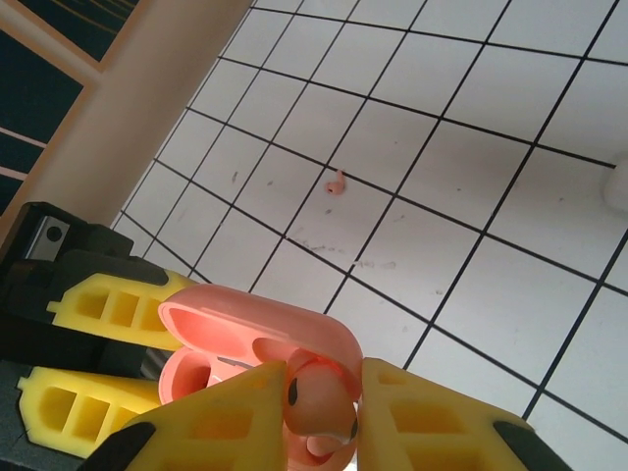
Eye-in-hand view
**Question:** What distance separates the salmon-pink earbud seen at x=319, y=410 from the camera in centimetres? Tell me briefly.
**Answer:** I'd estimate 7.9 centimetres.

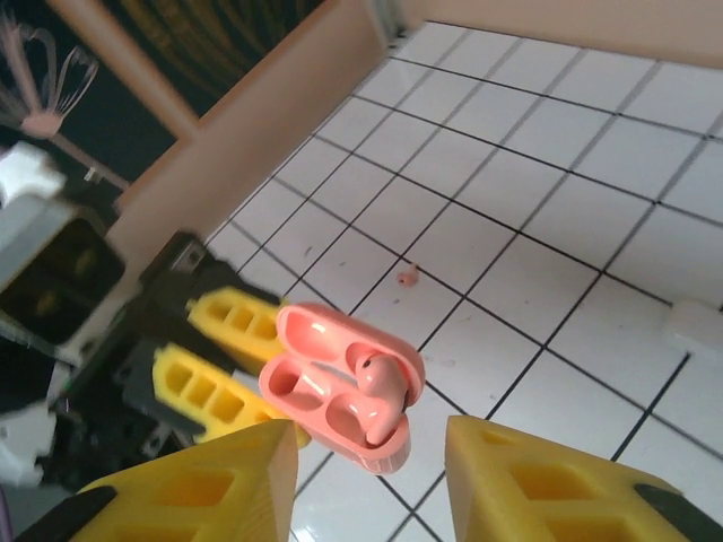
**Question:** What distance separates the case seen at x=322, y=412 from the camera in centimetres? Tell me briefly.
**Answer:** I'd estimate 15.3 centimetres.

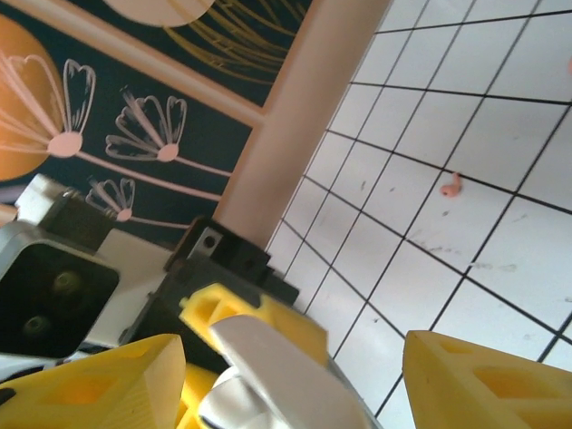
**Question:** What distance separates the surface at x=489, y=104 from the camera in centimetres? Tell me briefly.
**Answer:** I'd estimate 42.8 centimetres.

